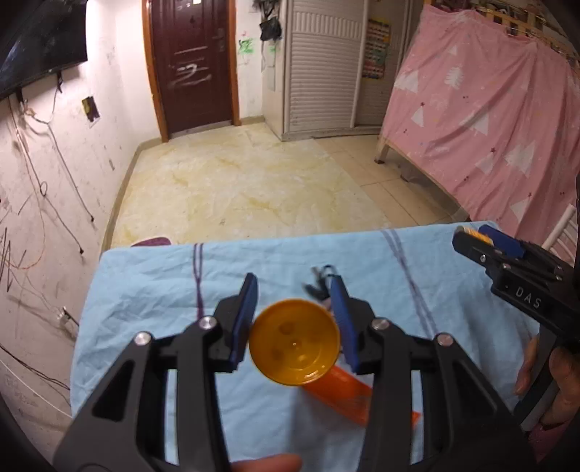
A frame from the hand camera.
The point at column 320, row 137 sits 82 in from the camera.
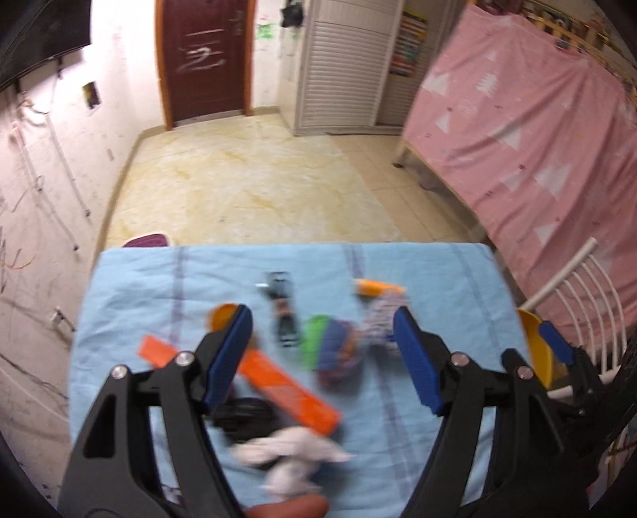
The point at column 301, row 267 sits 11 in from the camera.
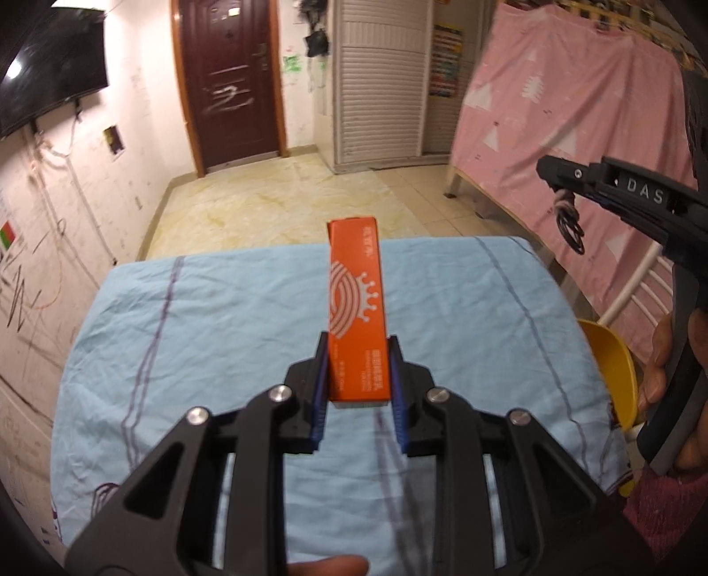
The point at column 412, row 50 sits 57 in from the camera.
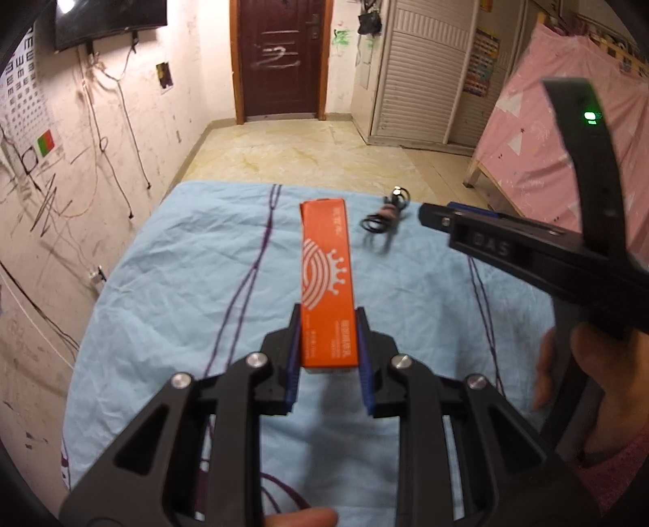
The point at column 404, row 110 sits 69 in from the camera.
